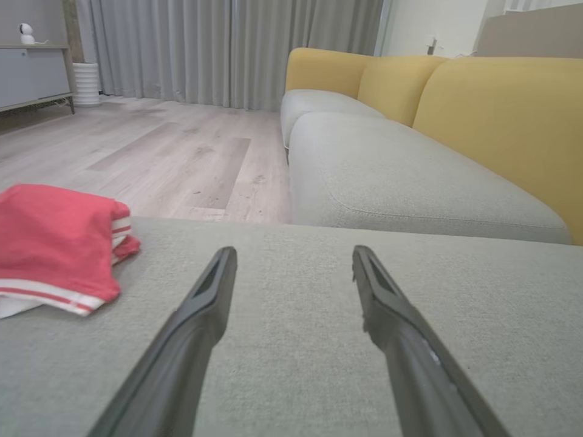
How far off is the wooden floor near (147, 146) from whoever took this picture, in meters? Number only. 1.849
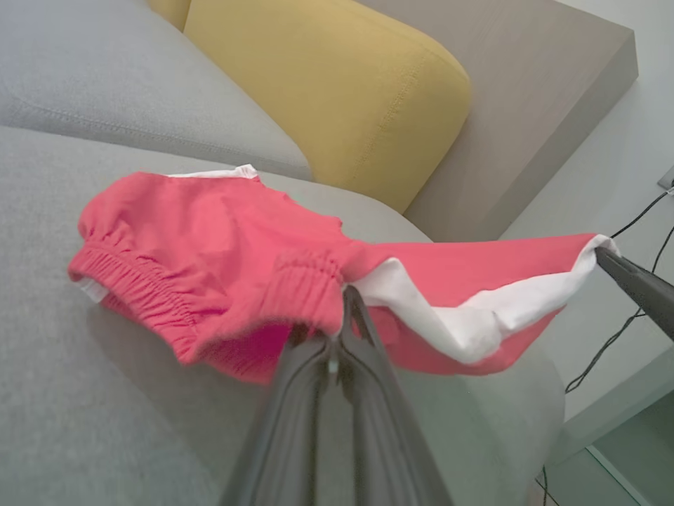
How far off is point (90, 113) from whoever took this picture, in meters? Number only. 0.458
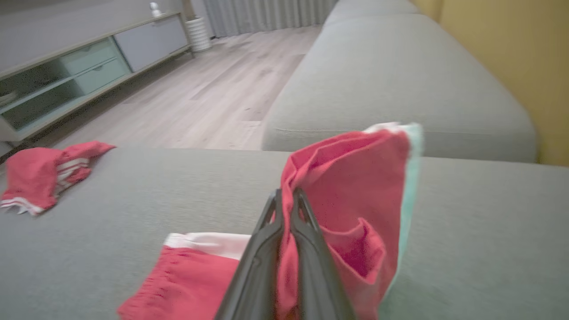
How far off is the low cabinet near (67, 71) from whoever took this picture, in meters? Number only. 1.501
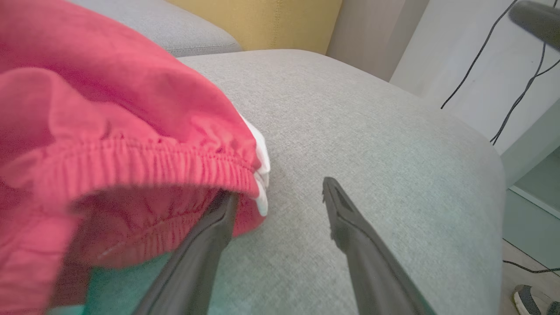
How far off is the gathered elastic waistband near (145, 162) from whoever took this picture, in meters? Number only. 0.072
